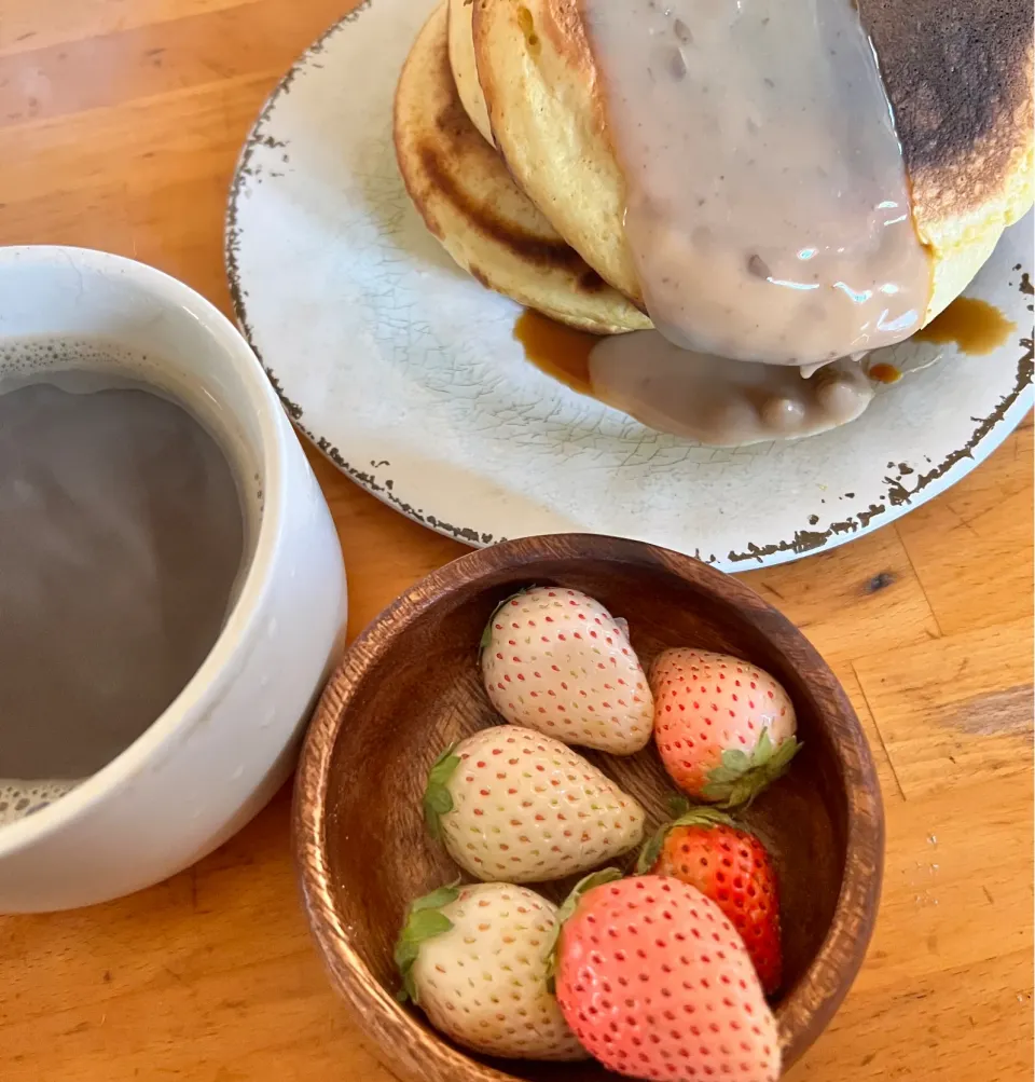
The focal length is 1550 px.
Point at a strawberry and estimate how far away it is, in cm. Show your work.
Location: (526, 807)
Edge pixels: (428, 788), (643, 831)
Size in pixels = √((643 - 428)² + (831 - 788)²) = 219 px
Physical size ≈ 4.4 cm
Depth = focal length · physical size / size in pixels = 1550 · 4.4 / 219 = 31.1 cm
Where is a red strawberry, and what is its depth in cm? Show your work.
Location: (723, 878)
Edge pixels: (678, 818), (782, 970)
Size in pixels = √((782 - 678)² + (970 - 818)²) = 184 px
Physical size ≈ 3.6 cm
Depth = focal length · physical size / size in pixels = 1550 · 3.6 / 184 = 30.3 cm
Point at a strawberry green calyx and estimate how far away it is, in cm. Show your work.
Location: (571, 909)
Edge pixels: (548, 986), (602, 867)
Size in pixels = √((602 - 548)² + (986 - 867)²) = 131 px
Physical size ≈ 2.5 cm
Depth = focal length · physical size / size in pixels = 1550 · 2.5 / 131 = 29.6 cm
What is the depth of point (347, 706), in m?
0.311
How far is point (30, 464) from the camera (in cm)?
34.3
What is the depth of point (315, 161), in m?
0.435
